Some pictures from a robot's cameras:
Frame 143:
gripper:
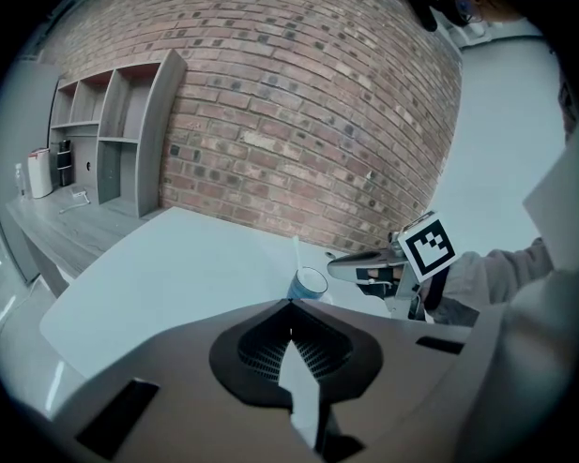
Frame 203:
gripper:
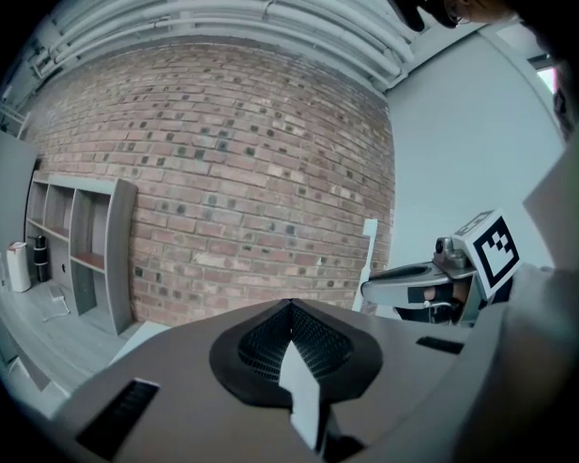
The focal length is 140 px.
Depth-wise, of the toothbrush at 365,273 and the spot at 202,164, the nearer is the toothbrush at 365,273.
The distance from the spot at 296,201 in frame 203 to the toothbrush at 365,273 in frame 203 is 48 cm.
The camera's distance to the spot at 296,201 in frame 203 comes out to 60 cm.
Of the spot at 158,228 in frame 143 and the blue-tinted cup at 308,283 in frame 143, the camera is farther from the spot at 158,228 in frame 143.
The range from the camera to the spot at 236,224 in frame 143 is 57 cm.
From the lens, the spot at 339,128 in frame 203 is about 67 cm away.
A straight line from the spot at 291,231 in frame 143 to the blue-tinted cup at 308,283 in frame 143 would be 37 cm long.
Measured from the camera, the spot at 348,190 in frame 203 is 69 cm away.
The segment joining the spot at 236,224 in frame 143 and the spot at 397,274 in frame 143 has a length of 56 cm.
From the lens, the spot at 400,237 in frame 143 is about 14 cm away.
